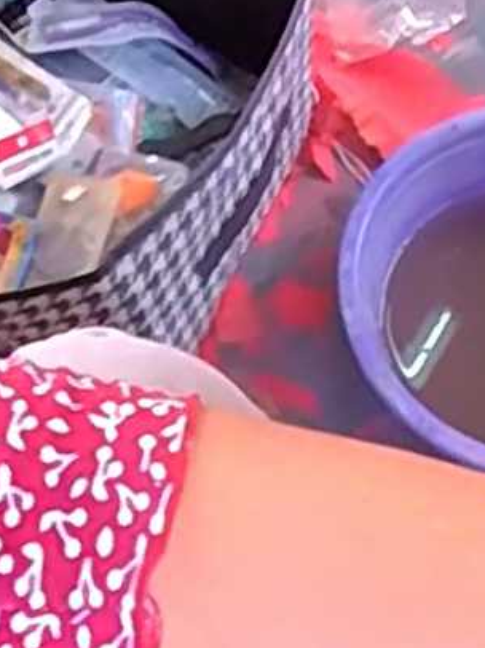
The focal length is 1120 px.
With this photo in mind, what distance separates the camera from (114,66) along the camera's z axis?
89.6 cm

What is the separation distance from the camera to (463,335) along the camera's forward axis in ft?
2.820

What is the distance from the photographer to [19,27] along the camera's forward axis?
3.001 feet

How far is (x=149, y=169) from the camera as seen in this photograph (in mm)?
880

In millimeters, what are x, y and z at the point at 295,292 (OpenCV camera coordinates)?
(44, -25, 903)

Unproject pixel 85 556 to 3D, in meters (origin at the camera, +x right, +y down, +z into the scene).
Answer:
(-0.032, 0.047, 0.235)

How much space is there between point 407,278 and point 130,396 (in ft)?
2.011

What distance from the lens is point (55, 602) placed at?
0.234m

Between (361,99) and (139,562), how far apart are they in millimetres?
754

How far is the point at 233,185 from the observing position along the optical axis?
0.788 m

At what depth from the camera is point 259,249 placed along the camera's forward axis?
0.900 meters

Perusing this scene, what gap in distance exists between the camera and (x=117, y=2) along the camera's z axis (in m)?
0.914

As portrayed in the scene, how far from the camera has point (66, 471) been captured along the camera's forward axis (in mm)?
242

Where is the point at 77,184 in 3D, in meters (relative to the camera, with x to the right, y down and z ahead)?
(-0.124, -0.106, 0.853)

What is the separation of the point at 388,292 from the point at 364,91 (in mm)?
196

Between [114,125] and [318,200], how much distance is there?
0.183 meters
